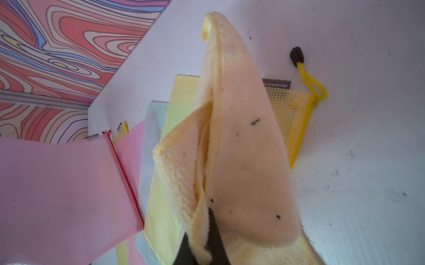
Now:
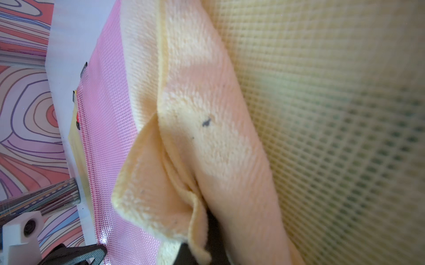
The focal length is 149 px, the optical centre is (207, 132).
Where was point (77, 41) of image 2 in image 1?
[132, 94]
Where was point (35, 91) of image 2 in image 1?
[76, 127]
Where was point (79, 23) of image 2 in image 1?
[136, 85]
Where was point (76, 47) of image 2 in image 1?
[129, 97]
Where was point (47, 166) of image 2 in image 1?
hidden
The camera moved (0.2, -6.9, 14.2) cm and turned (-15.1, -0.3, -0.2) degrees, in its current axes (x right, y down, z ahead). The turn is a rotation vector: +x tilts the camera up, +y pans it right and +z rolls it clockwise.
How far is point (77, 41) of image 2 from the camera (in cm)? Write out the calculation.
In image 1: (132, 94)
Lens distortion: small, but non-square pixels can throw off triangulation
Depth ≈ 24.9 cm
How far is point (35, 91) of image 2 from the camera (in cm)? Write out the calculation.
In image 1: (76, 127)
Lens distortion: small
Corrected for the turn = (76, 127) rotated by (15.1, 0.3, 0.2) degrees = (72, 86)
Shift in x = 72 - 35 = 37 px
Pixels from centre = 72 - 207 = -135 px
Depth = (focal length * move right - pixels from centre * move ahead) / shift = (149 * 0.2 - (-135) * 14.2) / 37 = (29.8 - (-1917)) / 37 = 1946.8 / 37 = 52.6 cm
